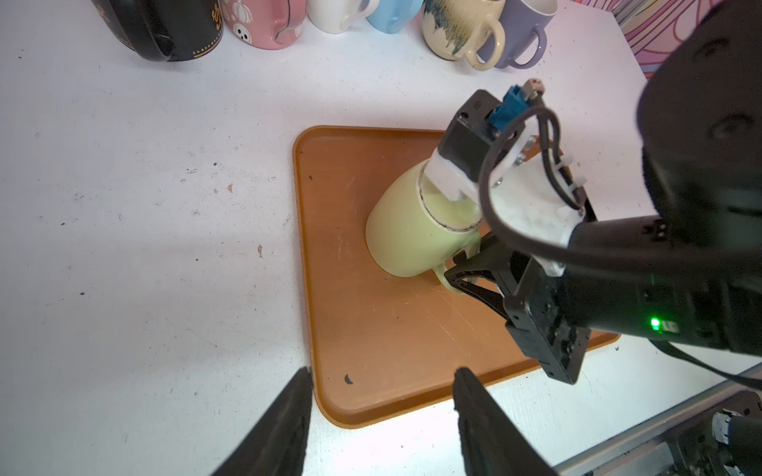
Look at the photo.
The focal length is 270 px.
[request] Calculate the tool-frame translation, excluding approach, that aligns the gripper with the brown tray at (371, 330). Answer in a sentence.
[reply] It's 0.4 inches to the left and 3.9 inches down.
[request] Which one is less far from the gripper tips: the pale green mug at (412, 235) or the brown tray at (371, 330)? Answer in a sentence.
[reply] The pale green mug, it's closer.
